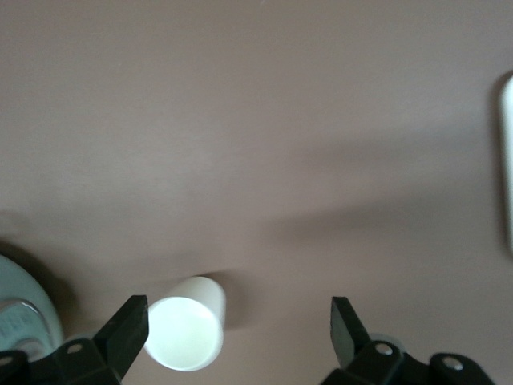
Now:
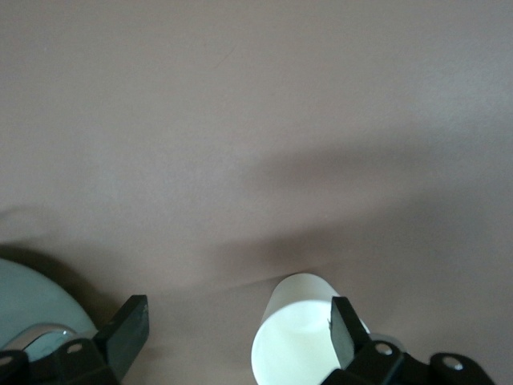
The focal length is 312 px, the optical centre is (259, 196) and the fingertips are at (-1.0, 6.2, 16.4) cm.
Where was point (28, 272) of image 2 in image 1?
[4, 261]
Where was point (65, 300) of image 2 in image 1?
[31, 283]
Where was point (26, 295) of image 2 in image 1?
[1, 278]
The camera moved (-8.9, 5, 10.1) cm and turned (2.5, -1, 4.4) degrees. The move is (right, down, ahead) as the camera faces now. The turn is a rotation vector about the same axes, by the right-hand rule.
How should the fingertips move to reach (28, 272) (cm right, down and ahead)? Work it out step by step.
In image 1: (4, 261)
Lens distortion: small
Corrected for the turn = (4, 261) rotated by (-2.5, 1, -4.4) degrees = (16, 294)
Parallax in y = 294 - 272 = 22 px
Pixels from centre = 294 - 196 = 98 px
Depth = (focal length × move down - pixels from centre × move ahead) / parallax = (312 × 5 - 98 × 10.1) / 22 = (1560 - 989.8) / 22 = 570.2 / 22 = 25.9 cm
Right of the camera ≈ -19.4 cm
Down from the camera ≈ 6.4 cm
From the fingertips = (right, down, depth) - fingertips = (-19.4, 6.4, 25.9) - (-1.0, 6.2, 16.4) = (-18.4, 0.2, 9.5) cm
Is that point where the fingertips would close? no
